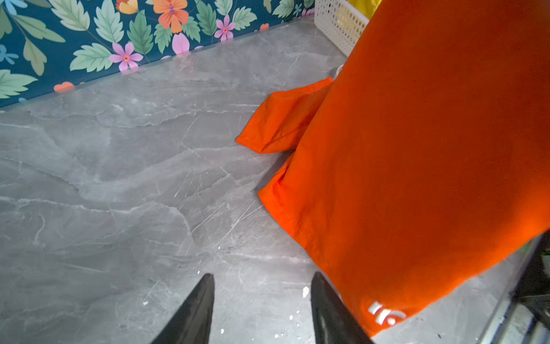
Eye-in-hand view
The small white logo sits 7.6 inches from the gripper's fingertips.
